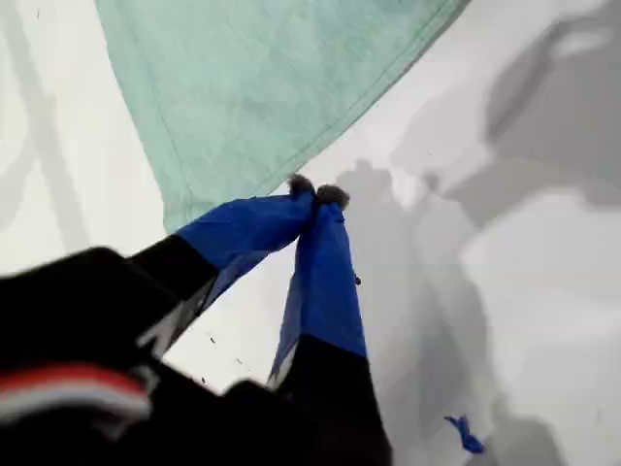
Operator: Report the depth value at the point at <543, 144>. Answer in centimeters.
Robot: The point at <543, 144> sits about 14.7 centimeters away.
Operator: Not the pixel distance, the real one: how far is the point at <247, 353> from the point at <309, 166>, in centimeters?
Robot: Best guess: 9.5 centimeters.
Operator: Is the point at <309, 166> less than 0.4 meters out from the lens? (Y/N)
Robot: Y.
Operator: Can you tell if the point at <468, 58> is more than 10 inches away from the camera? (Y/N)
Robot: N.
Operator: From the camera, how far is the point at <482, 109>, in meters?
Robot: That's 0.155 meters.
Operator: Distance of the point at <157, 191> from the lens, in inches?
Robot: 9.6 inches from the camera.
